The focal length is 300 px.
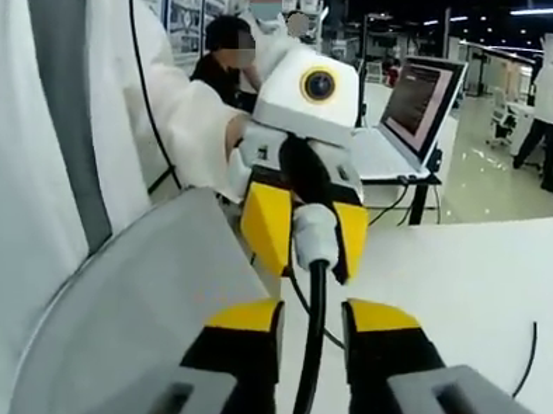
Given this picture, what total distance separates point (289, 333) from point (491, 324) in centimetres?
33.3

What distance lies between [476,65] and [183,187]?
596.7cm

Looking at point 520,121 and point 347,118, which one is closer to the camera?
point 347,118

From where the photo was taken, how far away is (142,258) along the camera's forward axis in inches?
10.10

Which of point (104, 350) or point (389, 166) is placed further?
point (389, 166)

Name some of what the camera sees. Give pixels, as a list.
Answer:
- cable gland (315, 233)

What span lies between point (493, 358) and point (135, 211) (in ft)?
1.676

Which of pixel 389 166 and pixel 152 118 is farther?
pixel 389 166

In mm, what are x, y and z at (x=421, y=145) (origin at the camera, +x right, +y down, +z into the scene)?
(299, -124, 548)

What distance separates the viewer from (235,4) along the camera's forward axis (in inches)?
137.80

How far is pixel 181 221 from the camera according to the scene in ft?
1.028

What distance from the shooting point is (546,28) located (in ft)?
9.816

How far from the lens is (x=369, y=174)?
55.2cm

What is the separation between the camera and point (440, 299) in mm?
438

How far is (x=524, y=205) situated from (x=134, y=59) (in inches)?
125.15

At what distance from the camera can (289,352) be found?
380 mm

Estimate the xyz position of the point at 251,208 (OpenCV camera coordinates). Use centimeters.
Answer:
(-1.2, 0.1, 14.8)

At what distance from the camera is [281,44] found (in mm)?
202
